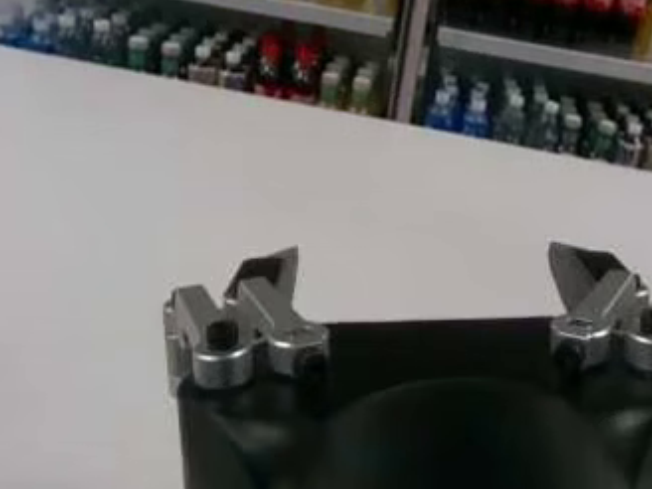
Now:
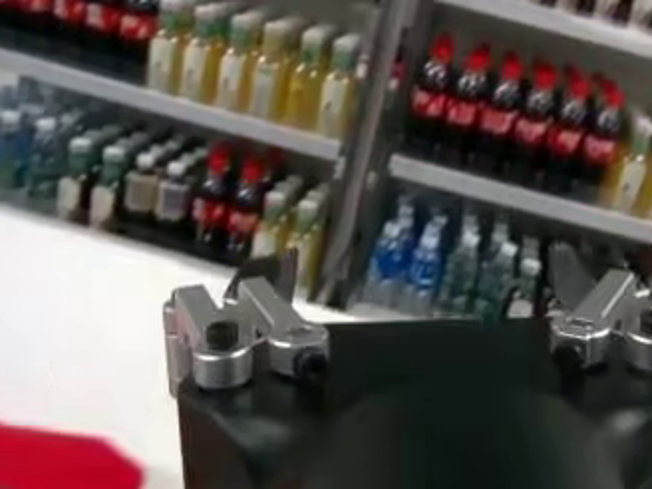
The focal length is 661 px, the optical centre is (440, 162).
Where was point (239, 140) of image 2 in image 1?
[287, 26]
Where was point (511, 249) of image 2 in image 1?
[554, 107]
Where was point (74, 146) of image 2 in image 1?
[132, 43]
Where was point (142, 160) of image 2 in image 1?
[199, 52]
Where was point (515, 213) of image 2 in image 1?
[556, 72]
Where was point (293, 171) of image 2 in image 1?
[338, 53]
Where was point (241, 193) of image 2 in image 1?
[298, 76]
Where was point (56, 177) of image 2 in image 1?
hidden
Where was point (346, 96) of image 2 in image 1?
out of view
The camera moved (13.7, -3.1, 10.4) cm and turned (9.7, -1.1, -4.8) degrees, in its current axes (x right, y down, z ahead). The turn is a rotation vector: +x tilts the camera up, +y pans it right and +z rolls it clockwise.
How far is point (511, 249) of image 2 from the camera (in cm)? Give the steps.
In image 1: (554, 107)
Lens distortion: small
Without the rotation = (554, 107) rotated by (-9.7, 1.1, 4.8) degrees = (567, 229)
Parallax in x = 567 - 511 = 56 px
Pixels from centre = 567 - 440 = 127 px
Depth = (focal length * move right - pixels from centre * move ahead) / parallax = (661 * 13.7 - 127 * 10.4) / 56 = (9055.7 - 1320.8) / 56 = 7734.9 / 56 = 138.1 cm
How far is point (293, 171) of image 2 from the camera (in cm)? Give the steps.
In image 1: (338, 53)
Lens distortion: small
Without the rotation = (338, 53) rotated by (-9.7, 1.1, 4.8) degrees = (357, 158)
Parallax in x = 357 - 293 = 64 px
Pixels from centre = 357 - 440 = -83 px
Depth = (focal length * move right - pixels from centre * move ahead) / parallax = (661 * 13.7 - (-83) * 10.4) / 64 = (9055.7 - (-863.2)) / 64 = 9918.9 / 64 = 155.0 cm
